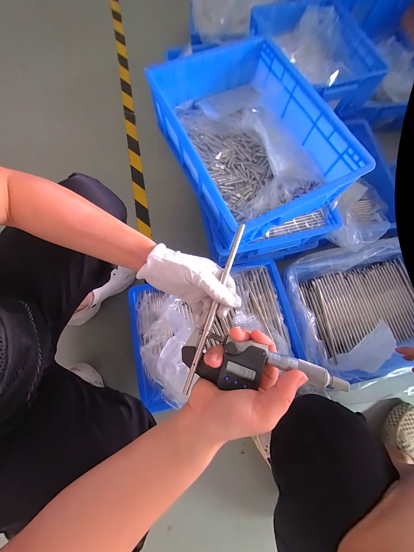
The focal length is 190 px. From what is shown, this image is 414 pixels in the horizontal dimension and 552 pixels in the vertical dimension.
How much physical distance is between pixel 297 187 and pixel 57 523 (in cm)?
58.8

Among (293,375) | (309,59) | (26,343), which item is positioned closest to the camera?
(293,375)

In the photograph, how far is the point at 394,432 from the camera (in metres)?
0.468

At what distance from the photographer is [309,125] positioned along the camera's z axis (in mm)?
404

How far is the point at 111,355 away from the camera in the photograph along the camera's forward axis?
0.659 m

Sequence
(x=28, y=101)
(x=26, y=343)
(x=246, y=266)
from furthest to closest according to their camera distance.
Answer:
(x=28, y=101), (x=246, y=266), (x=26, y=343)

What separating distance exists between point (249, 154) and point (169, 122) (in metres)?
0.192

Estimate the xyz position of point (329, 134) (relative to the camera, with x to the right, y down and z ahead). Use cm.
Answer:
(24.8, -28.5, 37.7)

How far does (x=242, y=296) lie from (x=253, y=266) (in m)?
0.096

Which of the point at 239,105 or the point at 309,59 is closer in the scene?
the point at 239,105

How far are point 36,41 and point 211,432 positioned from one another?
1.410m

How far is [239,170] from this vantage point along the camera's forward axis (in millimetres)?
437

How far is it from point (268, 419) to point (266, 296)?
370mm

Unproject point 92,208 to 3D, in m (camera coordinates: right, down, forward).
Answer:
(-0.140, -0.082, 0.228)

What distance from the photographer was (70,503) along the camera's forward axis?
176 mm

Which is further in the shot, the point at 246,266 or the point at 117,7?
the point at 117,7

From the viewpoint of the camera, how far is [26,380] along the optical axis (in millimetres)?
256

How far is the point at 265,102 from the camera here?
0.440 m

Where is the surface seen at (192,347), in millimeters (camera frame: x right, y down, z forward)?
(-17, 85, 222)

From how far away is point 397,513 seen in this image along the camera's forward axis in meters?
0.182

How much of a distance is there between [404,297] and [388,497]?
0.547m

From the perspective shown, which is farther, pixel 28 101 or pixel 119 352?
pixel 28 101

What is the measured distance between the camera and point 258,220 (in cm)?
31.8
